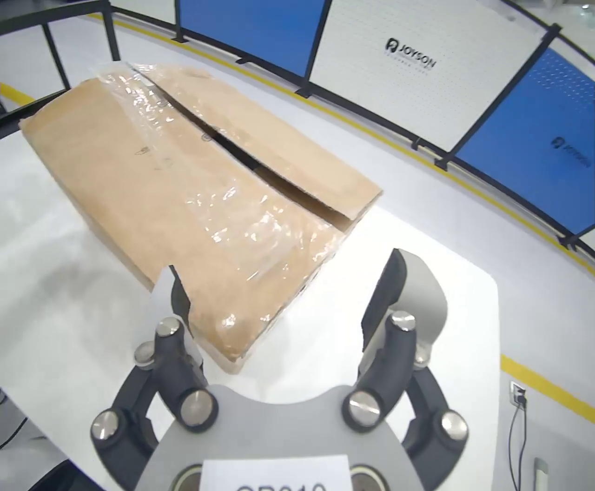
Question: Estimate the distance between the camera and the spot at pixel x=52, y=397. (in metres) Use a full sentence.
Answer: The distance between the lens and the spot at pixel x=52, y=397 is 0.22 m.

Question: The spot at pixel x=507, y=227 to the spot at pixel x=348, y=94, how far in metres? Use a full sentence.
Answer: The actual distance between the spot at pixel x=507, y=227 and the spot at pixel x=348, y=94 is close to 1.80 m.

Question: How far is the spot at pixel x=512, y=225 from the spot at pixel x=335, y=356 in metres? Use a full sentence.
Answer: From the spot at pixel x=512, y=225 to the spot at pixel x=335, y=356 it is 2.45 m.

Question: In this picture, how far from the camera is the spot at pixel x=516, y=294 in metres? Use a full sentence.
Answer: The spot at pixel x=516, y=294 has a depth from the camera of 1.38 m.

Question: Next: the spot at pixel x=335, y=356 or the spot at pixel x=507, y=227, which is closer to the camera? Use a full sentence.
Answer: Of the spot at pixel x=335, y=356 and the spot at pixel x=507, y=227, nearest the camera position is the spot at pixel x=335, y=356.

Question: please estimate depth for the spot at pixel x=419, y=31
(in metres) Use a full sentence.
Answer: In this image, the depth of the spot at pixel x=419, y=31 is roughly 1.50 m.

